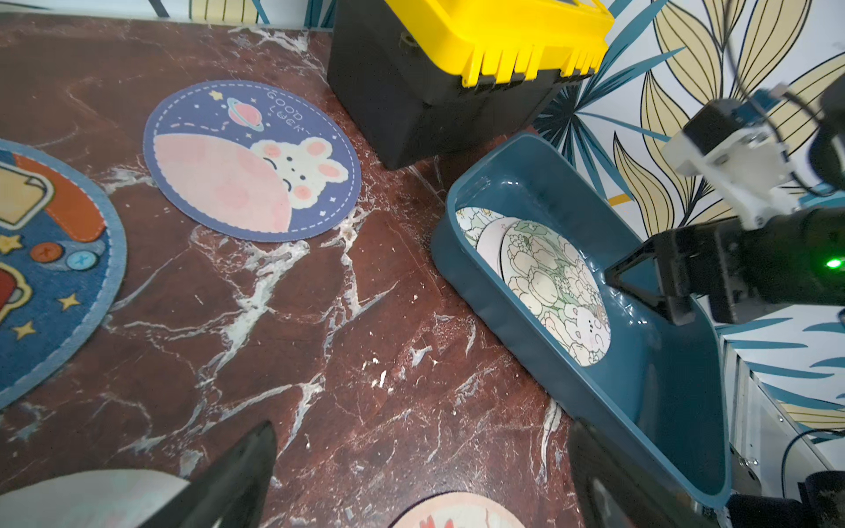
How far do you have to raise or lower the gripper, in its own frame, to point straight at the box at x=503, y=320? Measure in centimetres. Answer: down by 7.9
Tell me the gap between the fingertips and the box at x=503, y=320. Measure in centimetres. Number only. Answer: 19.1
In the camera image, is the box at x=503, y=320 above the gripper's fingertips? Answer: yes
